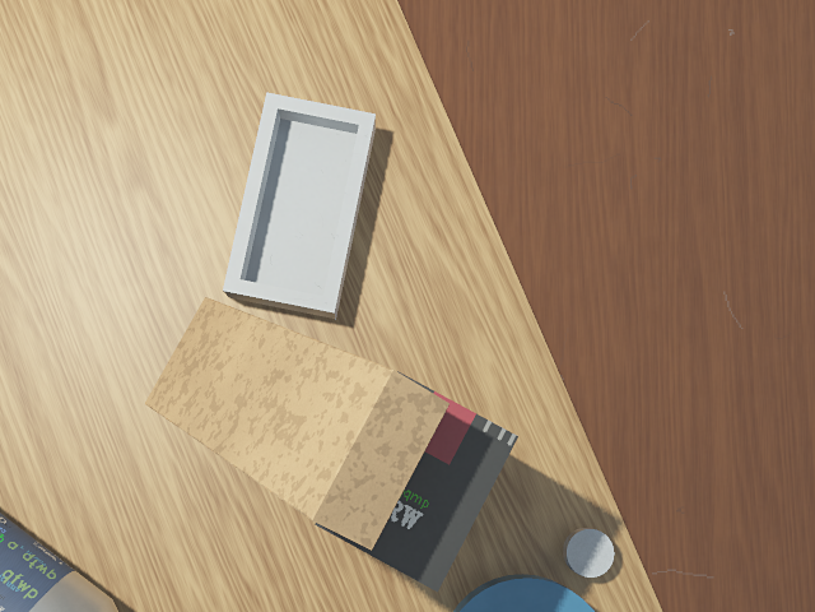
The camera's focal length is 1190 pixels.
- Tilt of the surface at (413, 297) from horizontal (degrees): 0°
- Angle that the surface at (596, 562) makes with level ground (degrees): 0°
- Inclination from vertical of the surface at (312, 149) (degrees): 90°
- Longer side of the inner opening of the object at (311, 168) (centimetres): 8 centimeters
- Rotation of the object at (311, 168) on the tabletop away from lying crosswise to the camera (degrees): 79°
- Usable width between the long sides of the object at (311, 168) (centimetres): 4 centimeters
